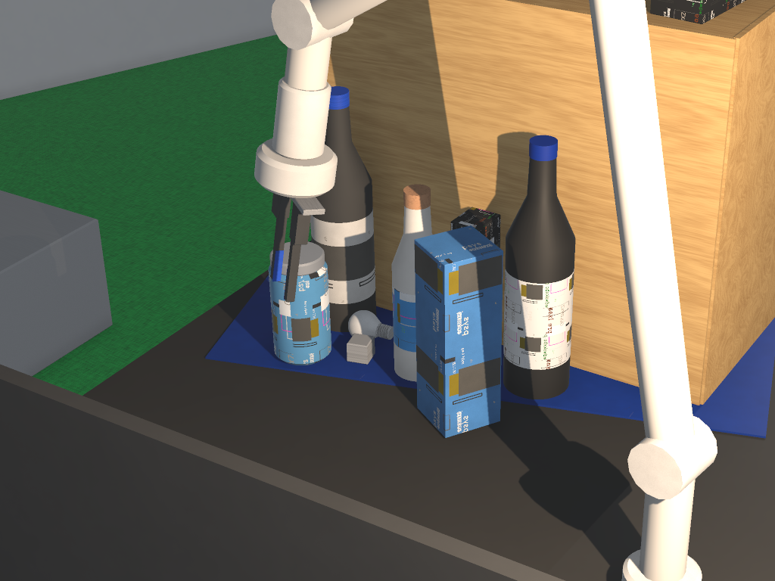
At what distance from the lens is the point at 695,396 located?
1580mm

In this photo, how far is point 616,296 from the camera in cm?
158.2

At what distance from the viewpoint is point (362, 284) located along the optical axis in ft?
5.635

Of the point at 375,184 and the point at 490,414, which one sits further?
the point at 375,184

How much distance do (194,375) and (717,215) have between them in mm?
630

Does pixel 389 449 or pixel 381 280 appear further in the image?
pixel 381 280

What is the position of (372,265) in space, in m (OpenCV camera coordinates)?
(-0.018, -0.030, 1.725)

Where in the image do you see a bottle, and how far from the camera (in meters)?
(539, 284), 1.528 meters

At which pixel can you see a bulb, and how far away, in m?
(368, 325), 1.699 m

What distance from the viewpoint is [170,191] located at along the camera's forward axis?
13.259 feet

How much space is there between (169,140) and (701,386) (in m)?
3.031

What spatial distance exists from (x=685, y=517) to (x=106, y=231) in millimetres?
2796

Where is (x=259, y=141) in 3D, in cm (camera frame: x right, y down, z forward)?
(-39.4, -45.7, 433.9)

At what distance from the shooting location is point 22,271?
3.076 meters

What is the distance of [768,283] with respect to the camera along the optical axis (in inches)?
66.32

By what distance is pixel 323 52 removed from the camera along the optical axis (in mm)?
1364

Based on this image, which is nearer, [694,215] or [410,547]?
[410,547]

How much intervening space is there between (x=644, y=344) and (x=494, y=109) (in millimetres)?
470

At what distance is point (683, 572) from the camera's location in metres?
1.279
